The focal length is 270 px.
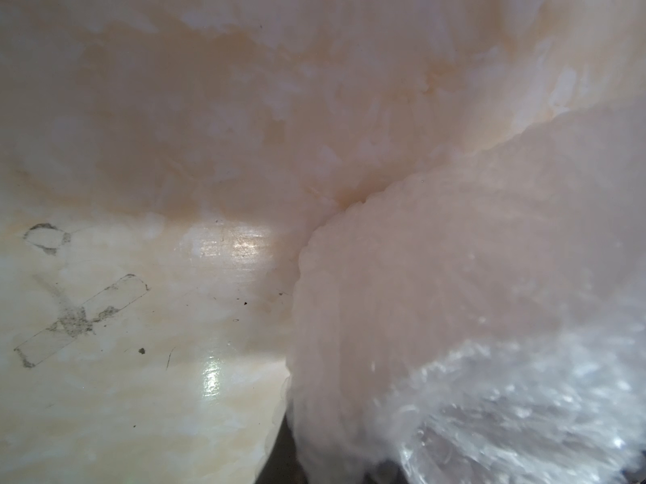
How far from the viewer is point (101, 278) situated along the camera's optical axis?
0.119 m

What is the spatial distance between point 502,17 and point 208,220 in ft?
0.491

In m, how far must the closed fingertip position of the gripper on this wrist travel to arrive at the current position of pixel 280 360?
0.078

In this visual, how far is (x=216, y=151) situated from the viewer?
10.8 cm

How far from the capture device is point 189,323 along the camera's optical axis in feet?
0.459

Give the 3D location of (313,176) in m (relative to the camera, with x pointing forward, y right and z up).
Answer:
(0.122, -0.004, 0.028)

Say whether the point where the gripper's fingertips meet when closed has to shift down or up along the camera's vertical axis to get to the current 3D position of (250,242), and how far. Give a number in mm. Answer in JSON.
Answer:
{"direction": "up", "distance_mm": 48}

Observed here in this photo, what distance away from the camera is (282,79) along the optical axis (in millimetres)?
102

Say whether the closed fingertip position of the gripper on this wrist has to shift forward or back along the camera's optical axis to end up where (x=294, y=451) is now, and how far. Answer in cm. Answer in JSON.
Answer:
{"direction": "back", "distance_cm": 3.5}

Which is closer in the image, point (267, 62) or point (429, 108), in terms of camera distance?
point (267, 62)

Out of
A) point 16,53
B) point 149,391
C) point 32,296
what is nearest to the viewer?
point 16,53

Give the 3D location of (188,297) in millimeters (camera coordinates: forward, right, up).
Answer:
(133, -66, -25)

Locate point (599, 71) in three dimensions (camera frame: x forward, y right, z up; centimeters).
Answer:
(13.5, 14.1, 8.2)

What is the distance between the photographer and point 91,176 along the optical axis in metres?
0.101

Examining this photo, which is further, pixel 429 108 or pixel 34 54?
pixel 429 108

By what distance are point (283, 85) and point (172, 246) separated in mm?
80

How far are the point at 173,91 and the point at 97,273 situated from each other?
0.262 ft

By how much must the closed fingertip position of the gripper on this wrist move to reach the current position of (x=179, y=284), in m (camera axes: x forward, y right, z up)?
(0.033, -0.069, 0.029)

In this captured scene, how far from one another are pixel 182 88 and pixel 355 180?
0.077m

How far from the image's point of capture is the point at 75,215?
0.347 ft

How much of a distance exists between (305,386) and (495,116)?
14.2 centimetres

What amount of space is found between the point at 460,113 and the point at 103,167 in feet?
0.498

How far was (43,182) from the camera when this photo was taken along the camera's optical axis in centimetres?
9.8

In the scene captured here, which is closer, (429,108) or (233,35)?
(233,35)

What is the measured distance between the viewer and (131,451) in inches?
6.73

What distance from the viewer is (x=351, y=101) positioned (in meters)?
0.112

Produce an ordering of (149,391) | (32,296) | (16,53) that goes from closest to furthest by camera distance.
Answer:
(16,53)
(32,296)
(149,391)
